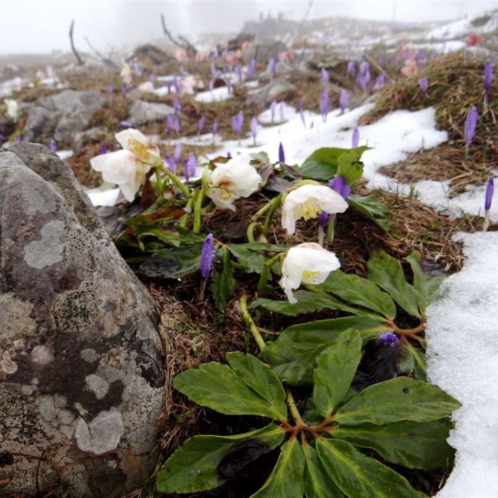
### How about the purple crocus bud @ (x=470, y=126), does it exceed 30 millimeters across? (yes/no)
no

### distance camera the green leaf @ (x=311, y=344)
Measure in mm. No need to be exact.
Estimated at 396 millimeters.

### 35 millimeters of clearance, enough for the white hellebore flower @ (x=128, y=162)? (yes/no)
no

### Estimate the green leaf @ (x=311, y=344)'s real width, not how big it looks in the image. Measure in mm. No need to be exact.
Somewhere near 52 millimeters.

